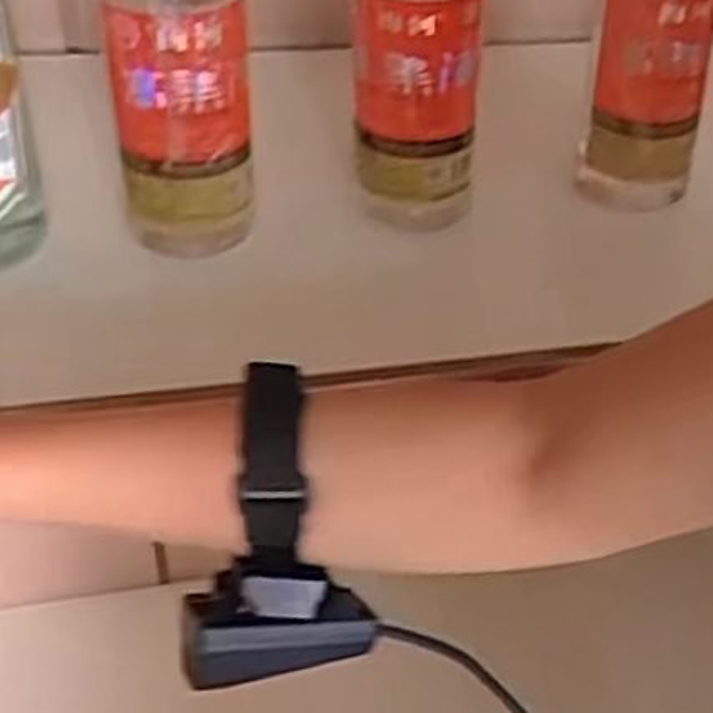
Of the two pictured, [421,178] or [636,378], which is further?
[421,178]

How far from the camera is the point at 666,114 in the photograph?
58.6 centimetres

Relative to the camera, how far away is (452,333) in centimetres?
73.6

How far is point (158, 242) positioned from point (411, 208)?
0.134 m

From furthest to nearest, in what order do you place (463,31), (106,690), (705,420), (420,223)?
(106,690), (420,223), (463,31), (705,420)

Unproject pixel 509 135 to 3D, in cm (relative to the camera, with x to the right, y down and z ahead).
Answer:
(11.8, -17.0, 84.1)

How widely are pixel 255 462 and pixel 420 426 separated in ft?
0.196

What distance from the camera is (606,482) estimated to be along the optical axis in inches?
14.31

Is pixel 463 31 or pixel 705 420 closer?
pixel 705 420

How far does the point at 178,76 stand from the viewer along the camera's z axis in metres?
0.519

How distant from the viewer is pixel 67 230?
2.881ft

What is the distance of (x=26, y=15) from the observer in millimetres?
731

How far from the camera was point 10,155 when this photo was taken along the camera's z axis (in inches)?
21.31

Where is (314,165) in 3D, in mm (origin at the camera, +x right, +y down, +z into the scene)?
(-29, -142, 832)

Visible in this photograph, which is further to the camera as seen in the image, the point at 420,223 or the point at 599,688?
the point at 599,688

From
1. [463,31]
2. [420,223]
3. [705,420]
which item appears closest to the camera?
[705,420]

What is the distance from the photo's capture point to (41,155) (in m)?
0.817

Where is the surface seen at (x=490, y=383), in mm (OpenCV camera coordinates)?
(51, 10, 409)

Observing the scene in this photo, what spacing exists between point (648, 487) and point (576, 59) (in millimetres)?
546

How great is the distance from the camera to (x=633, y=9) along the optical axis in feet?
1.821

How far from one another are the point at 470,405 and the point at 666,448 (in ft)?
0.274

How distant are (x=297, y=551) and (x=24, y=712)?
491 millimetres

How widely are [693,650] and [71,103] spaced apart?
0.620 m
